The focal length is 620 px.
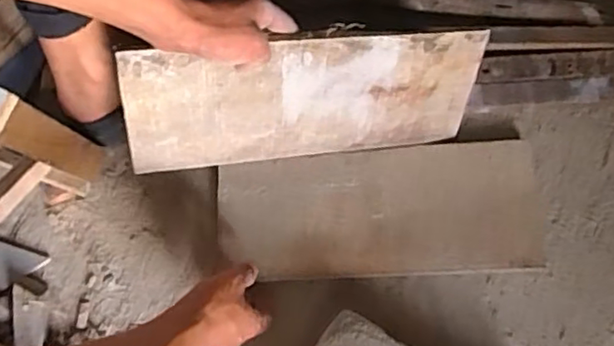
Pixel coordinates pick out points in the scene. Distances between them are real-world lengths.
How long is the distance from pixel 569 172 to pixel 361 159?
24.0 cm

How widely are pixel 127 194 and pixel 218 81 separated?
0.22m

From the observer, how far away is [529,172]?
2.267 ft

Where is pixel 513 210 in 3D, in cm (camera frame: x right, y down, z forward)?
(22.8, 4.2, 68.1)

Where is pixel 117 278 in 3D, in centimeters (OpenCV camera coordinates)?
(-21.1, 11.7, 68.7)

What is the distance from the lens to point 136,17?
0.46 metres

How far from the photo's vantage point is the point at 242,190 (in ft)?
2.27

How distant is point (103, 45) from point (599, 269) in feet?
1.86

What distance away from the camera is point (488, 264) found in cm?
66.3

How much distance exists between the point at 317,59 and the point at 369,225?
202mm

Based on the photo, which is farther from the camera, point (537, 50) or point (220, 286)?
point (537, 50)

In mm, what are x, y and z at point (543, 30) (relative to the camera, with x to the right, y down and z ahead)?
(275, -166, 717)

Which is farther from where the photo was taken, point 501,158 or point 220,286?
point 501,158

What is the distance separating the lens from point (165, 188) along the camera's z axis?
0.71m

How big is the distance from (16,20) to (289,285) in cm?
43.7

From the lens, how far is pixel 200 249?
2.268ft

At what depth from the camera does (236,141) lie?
2.067ft

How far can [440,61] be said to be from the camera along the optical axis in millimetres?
620

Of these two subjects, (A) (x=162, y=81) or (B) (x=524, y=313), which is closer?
(A) (x=162, y=81)

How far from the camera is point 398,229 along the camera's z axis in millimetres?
679

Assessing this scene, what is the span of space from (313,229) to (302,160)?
0.262ft
